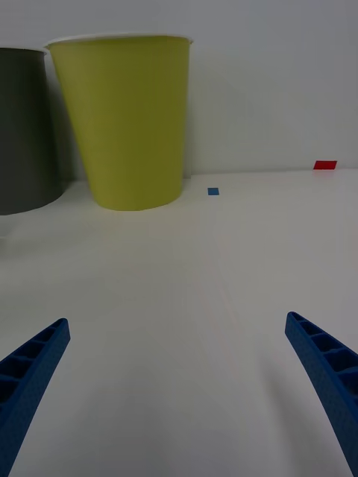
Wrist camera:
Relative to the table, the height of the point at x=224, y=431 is 0.0 cm.
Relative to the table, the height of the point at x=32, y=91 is 17.4 cm.
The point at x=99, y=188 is 3.4 cm above the table.
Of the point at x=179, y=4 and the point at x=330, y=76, the point at x=330, y=76 is lower.
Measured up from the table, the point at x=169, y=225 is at 0.0 cm.
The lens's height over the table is 18.3 cm.
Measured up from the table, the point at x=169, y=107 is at 14.6 cm.
